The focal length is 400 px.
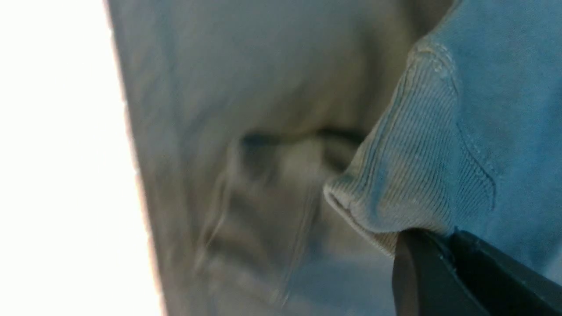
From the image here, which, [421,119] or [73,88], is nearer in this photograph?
[421,119]

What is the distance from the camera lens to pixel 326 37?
0.22 metres

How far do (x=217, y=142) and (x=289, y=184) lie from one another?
4.7 centimetres

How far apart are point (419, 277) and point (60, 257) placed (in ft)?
0.65

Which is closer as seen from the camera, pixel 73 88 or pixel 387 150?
pixel 387 150

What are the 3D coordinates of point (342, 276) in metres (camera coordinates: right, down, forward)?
(0.033, 0.063, 0.220)

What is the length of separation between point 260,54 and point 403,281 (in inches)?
5.87

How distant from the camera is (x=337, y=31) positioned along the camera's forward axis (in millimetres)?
221

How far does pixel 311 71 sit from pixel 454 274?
153mm

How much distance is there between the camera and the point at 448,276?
9.2cm

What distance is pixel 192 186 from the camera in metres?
0.22

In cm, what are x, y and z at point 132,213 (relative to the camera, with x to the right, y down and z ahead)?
(-8.3, 2.8, 21.9)

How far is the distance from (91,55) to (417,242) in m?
0.18

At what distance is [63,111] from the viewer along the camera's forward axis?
205mm

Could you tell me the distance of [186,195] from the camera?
8.78 inches

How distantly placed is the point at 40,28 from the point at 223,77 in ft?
0.30

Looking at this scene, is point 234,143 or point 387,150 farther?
point 234,143

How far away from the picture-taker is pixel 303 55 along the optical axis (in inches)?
8.69

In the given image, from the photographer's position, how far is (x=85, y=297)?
0.22m

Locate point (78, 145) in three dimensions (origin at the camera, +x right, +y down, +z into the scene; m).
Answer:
(-0.106, -0.009, 0.208)

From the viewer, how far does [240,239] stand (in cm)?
22.3
